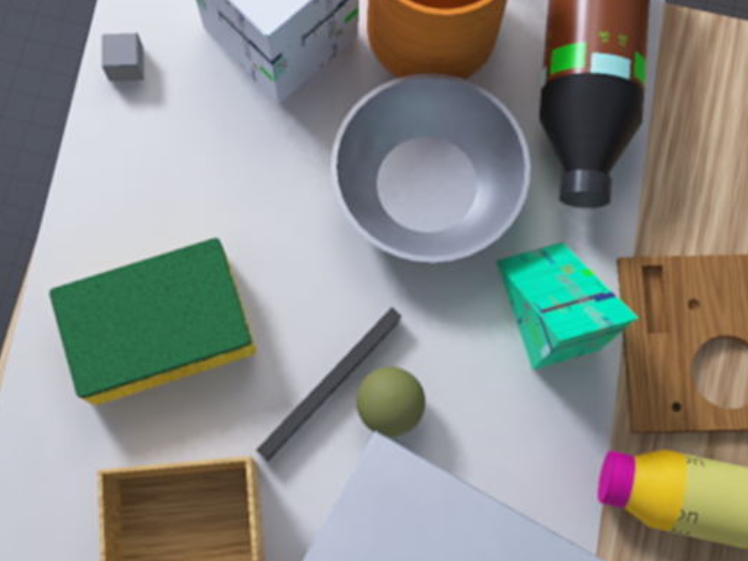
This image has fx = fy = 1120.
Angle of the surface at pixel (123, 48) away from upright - 90 degrees
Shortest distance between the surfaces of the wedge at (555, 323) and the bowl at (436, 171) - 2.1cm
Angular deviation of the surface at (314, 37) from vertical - 0 degrees
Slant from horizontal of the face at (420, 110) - 49 degrees
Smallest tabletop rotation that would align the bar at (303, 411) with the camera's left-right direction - 47 degrees
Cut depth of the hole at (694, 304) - 0.4cm
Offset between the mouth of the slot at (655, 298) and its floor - 0.7cm
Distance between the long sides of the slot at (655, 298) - 1.3cm
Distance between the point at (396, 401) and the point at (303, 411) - 5.9cm
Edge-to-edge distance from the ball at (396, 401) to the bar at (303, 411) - 1.1cm
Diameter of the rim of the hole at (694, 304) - 0.7cm
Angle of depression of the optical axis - 76 degrees
